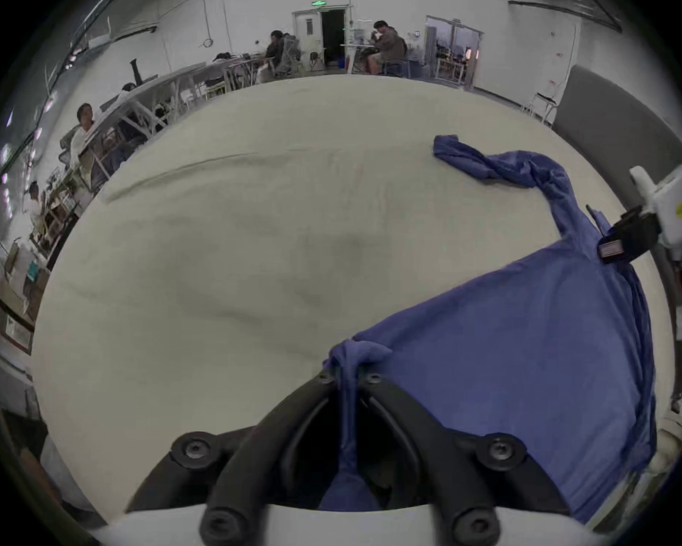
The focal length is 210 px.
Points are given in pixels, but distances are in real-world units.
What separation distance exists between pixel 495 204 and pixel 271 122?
0.375 metres

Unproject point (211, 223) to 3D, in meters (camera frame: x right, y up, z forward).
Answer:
(-0.123, 0.047, 0.171)

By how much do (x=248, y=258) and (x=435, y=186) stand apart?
0.626 ft

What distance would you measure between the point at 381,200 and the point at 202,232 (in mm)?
168

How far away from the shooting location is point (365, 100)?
362 millimetres

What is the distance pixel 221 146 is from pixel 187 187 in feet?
0.353

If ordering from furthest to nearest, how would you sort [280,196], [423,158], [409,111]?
[409,111]
[423,158]
[280,196]

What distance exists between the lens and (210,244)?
15.9 centimetres

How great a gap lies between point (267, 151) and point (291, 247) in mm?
172

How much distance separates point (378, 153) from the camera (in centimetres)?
22.0

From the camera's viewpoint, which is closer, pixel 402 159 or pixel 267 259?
pixel 267 259

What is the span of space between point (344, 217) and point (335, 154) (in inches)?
4.20

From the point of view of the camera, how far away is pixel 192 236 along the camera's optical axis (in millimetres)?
165

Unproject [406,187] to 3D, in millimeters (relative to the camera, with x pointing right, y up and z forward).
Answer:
(63, 83, 187)

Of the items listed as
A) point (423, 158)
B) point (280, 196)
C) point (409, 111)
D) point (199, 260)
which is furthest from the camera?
point (409, 111)

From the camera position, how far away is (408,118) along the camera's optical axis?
29.6 cm

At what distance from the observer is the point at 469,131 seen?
286mm

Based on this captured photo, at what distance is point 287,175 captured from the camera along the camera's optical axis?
0.656ft

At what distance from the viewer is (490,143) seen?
10.48 inches

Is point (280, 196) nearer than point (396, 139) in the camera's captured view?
Yes

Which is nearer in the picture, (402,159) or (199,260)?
(199,260)

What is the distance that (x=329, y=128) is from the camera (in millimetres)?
267

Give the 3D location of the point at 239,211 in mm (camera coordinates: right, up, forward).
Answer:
(-95, 57, 176)
